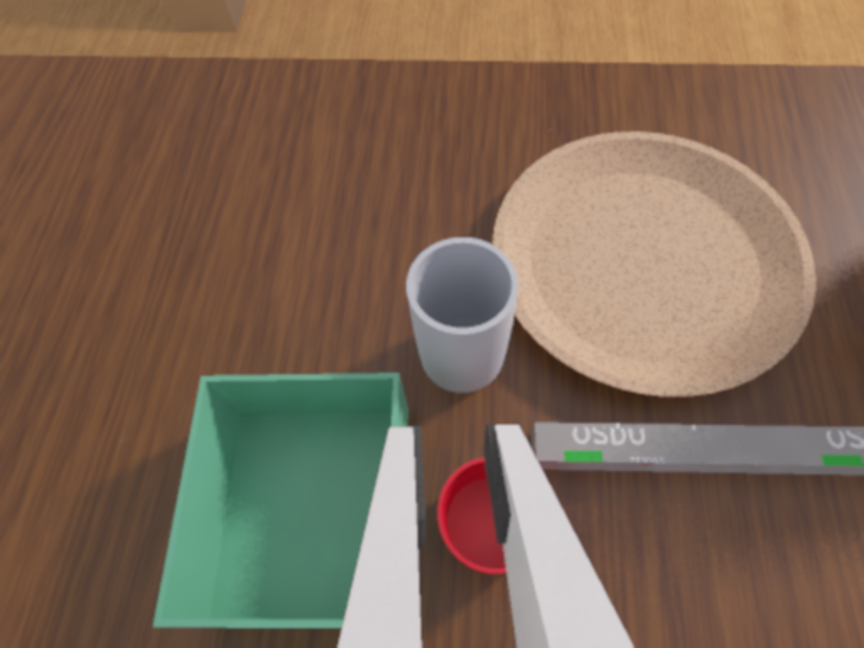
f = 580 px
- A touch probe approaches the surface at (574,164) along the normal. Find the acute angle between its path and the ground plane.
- 54°
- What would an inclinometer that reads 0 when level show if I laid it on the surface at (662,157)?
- 34°
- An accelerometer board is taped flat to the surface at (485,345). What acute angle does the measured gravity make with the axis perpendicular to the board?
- 90°
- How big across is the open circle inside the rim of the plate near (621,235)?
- 13 centimetres
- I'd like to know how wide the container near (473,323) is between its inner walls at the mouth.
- 3 centimetres
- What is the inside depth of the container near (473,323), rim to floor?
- 5 centimetres
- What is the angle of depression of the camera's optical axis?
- 63°
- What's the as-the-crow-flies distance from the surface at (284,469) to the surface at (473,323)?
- 10 centimetres
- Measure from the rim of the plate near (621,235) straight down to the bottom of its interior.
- 1 centimetre
